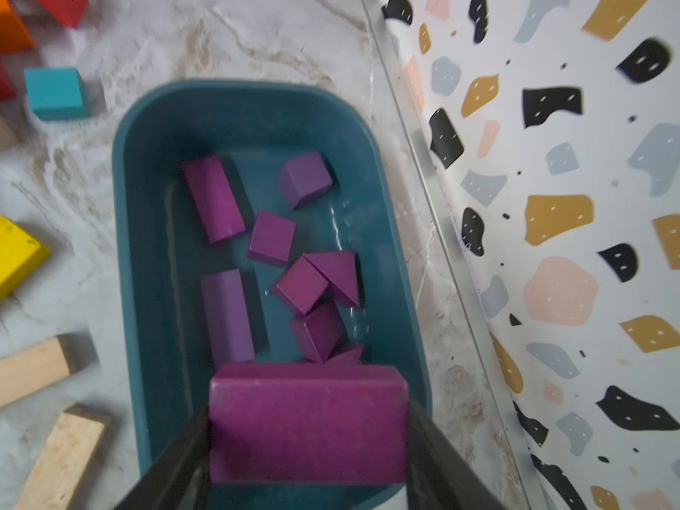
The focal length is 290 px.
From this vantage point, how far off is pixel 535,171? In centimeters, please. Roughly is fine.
I'd say 26 centimeters.
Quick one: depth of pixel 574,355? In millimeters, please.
It's roughly 273 millimeters from the lens.
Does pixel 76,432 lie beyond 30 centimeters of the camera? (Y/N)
N
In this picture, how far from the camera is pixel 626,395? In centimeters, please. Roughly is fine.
Depth: 25 centimeters.
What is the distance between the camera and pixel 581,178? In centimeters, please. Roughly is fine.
Estimated at 24 centimeters.
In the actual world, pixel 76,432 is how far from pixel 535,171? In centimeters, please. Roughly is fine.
Around 37 centimeters.
